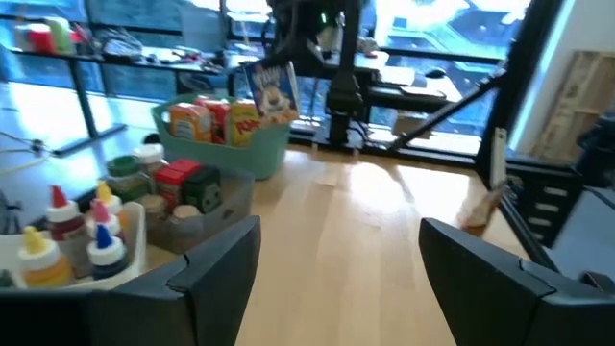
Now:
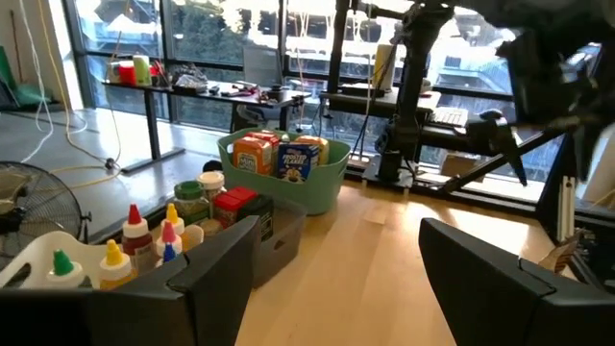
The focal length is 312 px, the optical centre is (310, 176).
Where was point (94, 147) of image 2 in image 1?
[14, 128]
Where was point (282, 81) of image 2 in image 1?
[226, 46]
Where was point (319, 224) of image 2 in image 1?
[267, 188]
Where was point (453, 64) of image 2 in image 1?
[400, 25]
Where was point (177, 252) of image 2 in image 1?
[111, 232]
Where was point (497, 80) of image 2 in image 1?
[442, 40]
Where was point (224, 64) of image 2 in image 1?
[160, 29]
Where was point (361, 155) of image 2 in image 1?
[312, 119]
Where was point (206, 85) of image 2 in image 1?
[140, 51]
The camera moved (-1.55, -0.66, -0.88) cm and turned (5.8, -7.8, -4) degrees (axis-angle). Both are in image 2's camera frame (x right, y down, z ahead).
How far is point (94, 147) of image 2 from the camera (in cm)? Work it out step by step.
In image 1: (14, 128)
Lens distortion: small
With the camera's turn undone = (14, 128) rotated by (-5.8, 7.8, 4) degrees = (91, 147)
Parallax in x = 91 − 94 = -3 px, too small to triangulate
Depth by eye ≈ 321.8 cm
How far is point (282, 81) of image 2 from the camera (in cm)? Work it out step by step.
In image 1: (226, 46)
Lens distortion: small
With the camera's turn undone = (226, 46) rotated by (-5.8, 7.8, 4) degrees = (280, 81)
Parallax in x = 280 − 282 = -2 px, too small to triangulate
Depth by eye ≈ 339.5 cm
